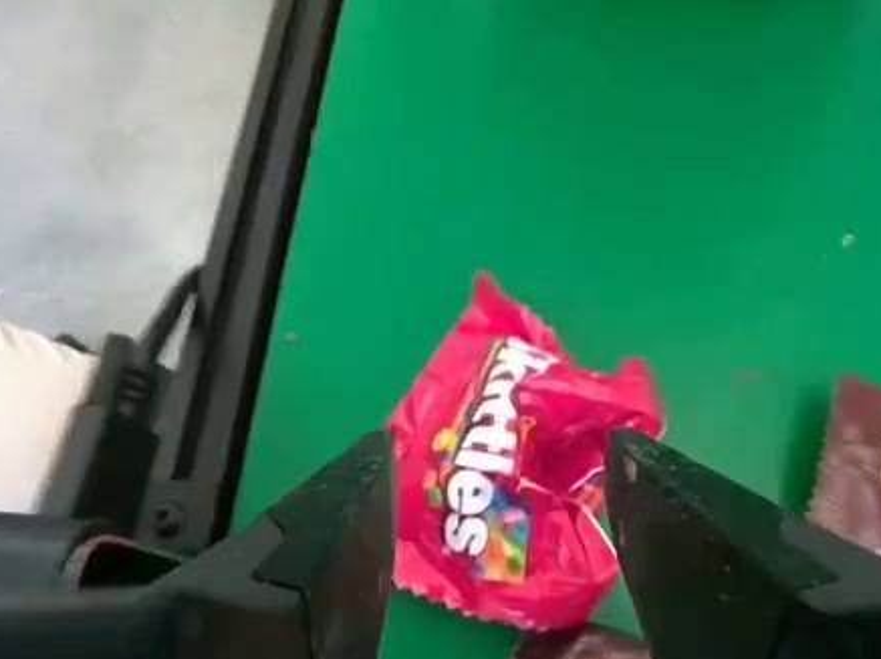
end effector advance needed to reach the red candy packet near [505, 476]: 2.3 centimetres
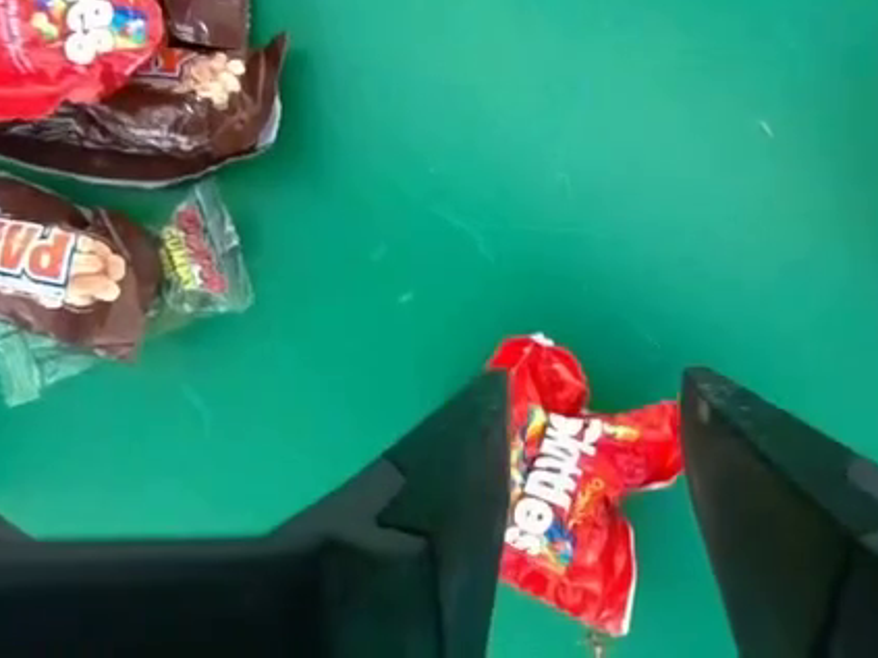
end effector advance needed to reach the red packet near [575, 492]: 4.8 centimetres
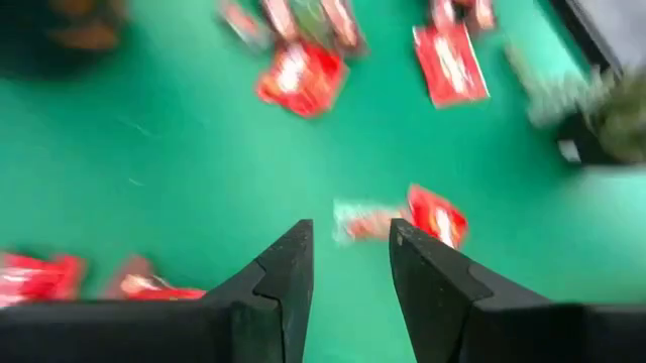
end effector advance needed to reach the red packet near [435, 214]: 18.7 centimetres
